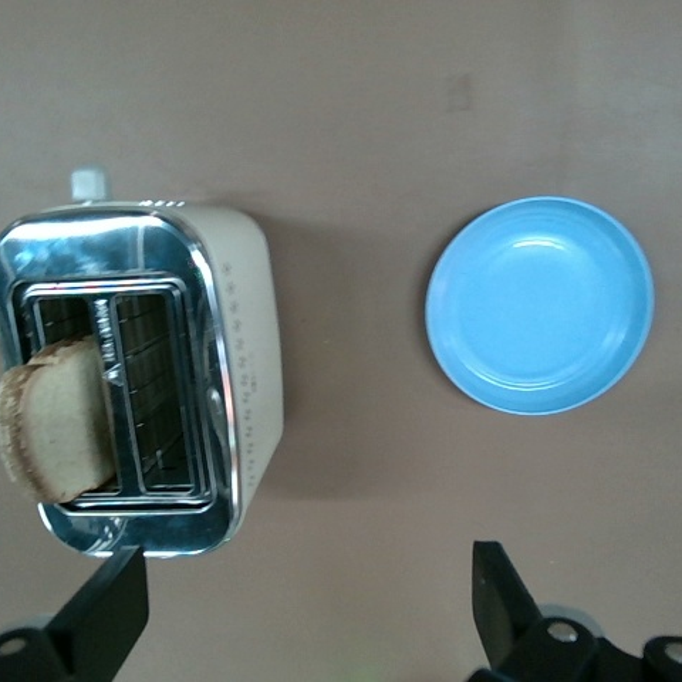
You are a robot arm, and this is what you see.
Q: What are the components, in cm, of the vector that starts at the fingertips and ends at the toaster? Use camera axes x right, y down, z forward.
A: -10.3, -10.3, 17.6
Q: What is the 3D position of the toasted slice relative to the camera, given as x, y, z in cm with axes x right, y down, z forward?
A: -18.5, 3.6, 33.9
